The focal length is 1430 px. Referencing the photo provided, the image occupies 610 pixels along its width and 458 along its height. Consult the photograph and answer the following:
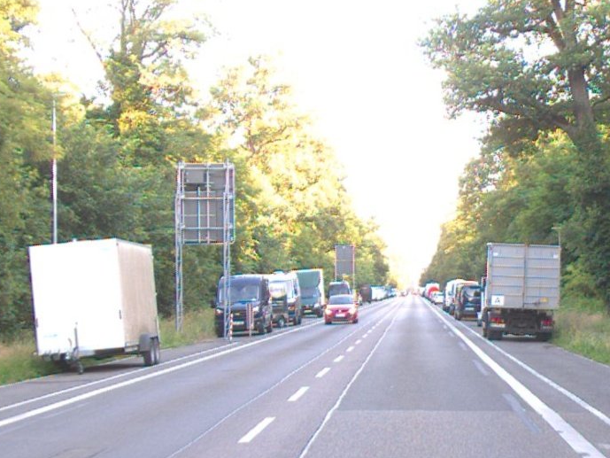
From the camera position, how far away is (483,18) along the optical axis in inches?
2842

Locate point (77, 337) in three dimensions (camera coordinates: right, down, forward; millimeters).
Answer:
(-4985, 2296, 32048)

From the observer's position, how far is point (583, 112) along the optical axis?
69.7 metres

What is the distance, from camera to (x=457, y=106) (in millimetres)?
68901

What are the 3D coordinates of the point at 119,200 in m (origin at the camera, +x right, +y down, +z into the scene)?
(-7.25, -1.03, 57.29)

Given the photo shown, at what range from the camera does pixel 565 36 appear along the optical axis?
231ft

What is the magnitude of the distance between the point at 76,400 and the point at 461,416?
737 centimetres

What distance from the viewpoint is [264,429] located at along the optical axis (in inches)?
661

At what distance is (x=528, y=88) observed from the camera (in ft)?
222

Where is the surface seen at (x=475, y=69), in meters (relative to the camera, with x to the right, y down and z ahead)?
(8.12, -7.25, 67.89)

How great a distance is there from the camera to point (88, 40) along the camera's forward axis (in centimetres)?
8039

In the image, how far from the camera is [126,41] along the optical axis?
7983 cm

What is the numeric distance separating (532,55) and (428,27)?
647cm

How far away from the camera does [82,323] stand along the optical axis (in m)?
32.4
